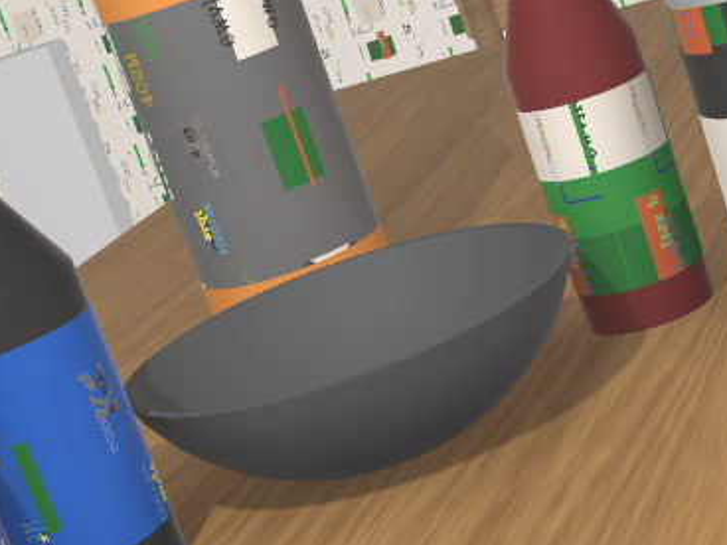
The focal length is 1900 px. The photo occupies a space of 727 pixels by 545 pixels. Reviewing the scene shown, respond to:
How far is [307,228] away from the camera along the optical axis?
0.727 m

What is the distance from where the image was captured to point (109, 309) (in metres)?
0.980

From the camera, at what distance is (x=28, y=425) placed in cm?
55.0

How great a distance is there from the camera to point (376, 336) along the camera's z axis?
68.8 centimetres

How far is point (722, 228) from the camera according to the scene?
0.734m

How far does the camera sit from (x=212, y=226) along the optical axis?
2.396 ft

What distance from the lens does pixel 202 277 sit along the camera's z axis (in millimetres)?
751

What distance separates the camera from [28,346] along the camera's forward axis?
54.7 cm
